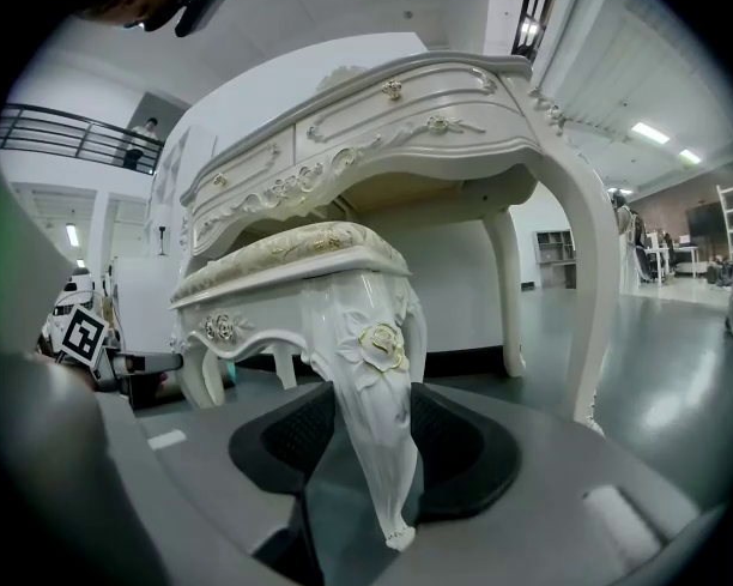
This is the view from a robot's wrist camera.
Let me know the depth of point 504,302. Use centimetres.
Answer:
46.2 centimetres
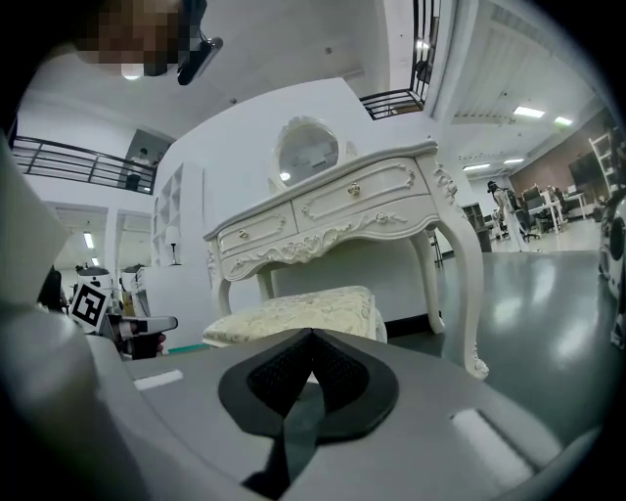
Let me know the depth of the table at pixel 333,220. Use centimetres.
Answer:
40.8 centimetres
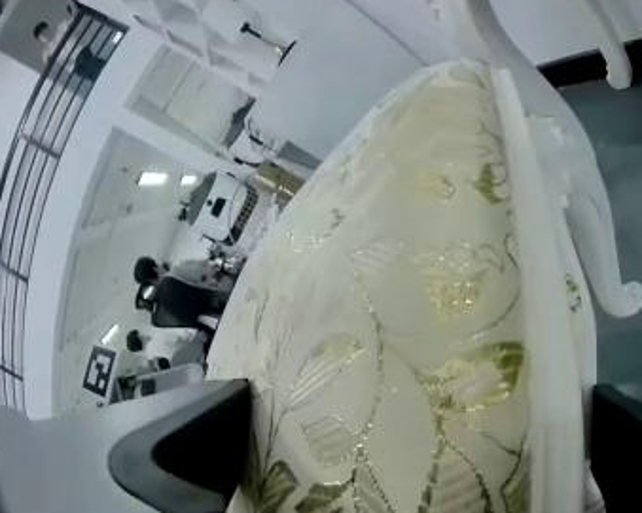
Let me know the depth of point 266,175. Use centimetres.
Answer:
223.1 centimetres
